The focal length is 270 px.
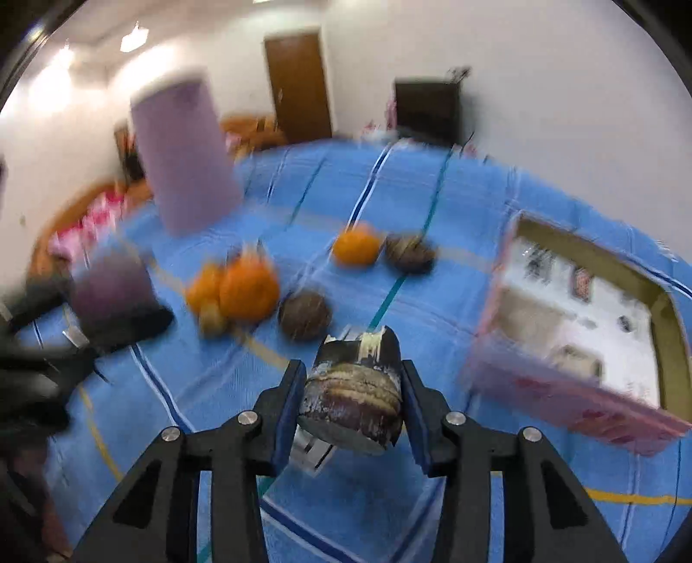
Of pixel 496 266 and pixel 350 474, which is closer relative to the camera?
pixel 350 474

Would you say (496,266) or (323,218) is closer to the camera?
(496,266)

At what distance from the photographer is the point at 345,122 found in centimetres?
324.7

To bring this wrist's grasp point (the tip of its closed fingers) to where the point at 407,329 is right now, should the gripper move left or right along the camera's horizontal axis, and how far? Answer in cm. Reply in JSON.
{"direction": "right", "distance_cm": 4.0}

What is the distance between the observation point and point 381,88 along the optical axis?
6.697ft

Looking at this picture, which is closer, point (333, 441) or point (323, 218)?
point (333, 441)

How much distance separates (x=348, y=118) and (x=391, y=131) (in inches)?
63.12

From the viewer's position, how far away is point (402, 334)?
0.180 m

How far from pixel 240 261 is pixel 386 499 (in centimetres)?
18.7

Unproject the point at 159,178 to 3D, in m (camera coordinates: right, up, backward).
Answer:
(-0.268, 0.170, -0.275)

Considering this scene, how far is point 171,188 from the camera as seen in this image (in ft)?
0.941

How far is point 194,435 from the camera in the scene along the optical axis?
0.226 feet

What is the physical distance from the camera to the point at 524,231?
8.09 inches

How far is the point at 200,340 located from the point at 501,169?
0.348 meters

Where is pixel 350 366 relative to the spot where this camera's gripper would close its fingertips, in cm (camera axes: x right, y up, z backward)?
(-0.1, 1.2, 3.4)

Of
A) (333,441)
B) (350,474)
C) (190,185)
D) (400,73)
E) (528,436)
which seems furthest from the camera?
(400,73)

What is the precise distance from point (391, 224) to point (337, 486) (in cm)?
24.2

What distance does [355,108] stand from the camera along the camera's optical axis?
2759 millimetres

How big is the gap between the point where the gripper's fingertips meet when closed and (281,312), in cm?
7.7

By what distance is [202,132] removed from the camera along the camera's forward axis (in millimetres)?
263

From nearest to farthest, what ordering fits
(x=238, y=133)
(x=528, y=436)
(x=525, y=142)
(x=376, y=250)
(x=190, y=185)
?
(x=528, y=436) → (x=376, y=250) → (x=190, y=185) → (x=525, y=142) → (x=238, y=133)

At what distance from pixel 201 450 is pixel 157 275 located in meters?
0.286

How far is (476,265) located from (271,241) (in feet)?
0.699

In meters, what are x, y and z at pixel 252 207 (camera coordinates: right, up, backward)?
(-0.143, 0.136, -0.358)

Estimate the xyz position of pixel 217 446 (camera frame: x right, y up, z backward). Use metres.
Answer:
(-0.038, -0.042, -0.061)

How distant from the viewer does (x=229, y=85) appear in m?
2.706

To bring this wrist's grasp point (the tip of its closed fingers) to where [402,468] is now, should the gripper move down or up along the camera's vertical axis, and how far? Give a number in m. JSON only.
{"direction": "down", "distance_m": 0.052}
